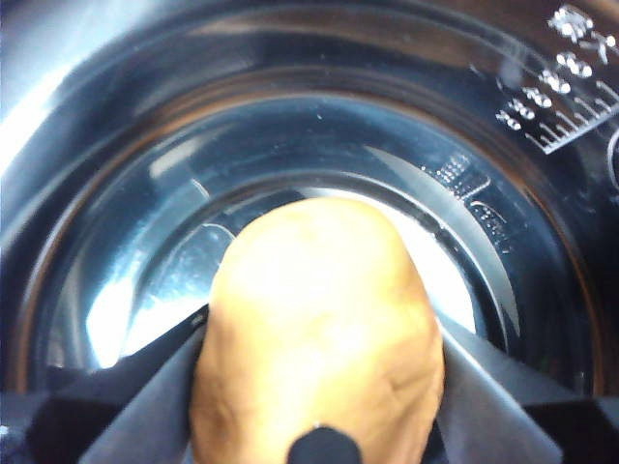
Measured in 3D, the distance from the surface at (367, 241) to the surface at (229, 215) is three inches.
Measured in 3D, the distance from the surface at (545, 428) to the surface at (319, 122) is four inches.
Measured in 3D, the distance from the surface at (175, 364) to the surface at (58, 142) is three inches.
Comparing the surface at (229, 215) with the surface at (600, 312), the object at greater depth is the surface at (229, 215).
